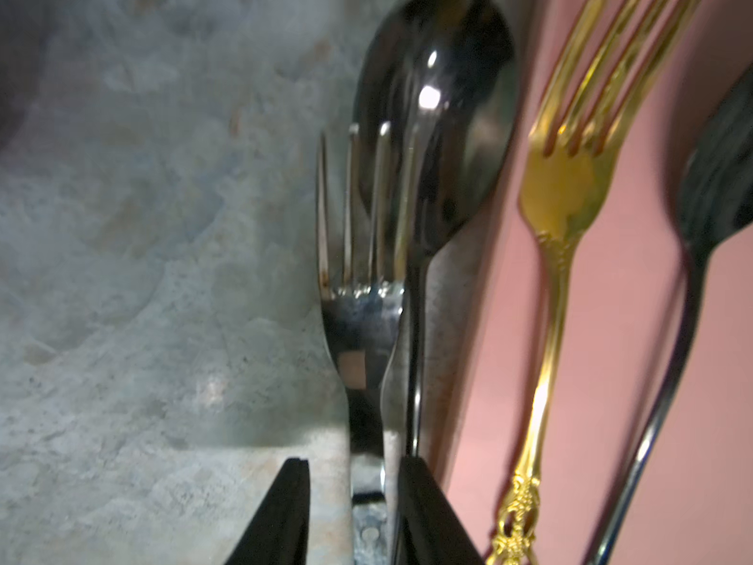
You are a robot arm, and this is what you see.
Rotating the picture 90 degrees counterclockwise, which would sit farther right, the gold fork located at (577, 136) or the silver fork located at (361, 305)?
Answer: The silver fork
With left and right reversed by mistake, which of the silver fork located at (361, 305) or the dark spoon located at (720, 187) would be picked as 'the one on the left'?
Answer: The dark spoon
Taking leftward in the camera view as positive, is the sideways position of the gold fork located at (577, 136) minus that of the gripper positive or negative?
Answer: Negative
Suppose the gold fork located at (577, 136) leans over sideways onto the dark spoon located at (720, 187). Which side of the gold fork located at (577, 136) should be propped, right or left, camera's view?
Answer: Right
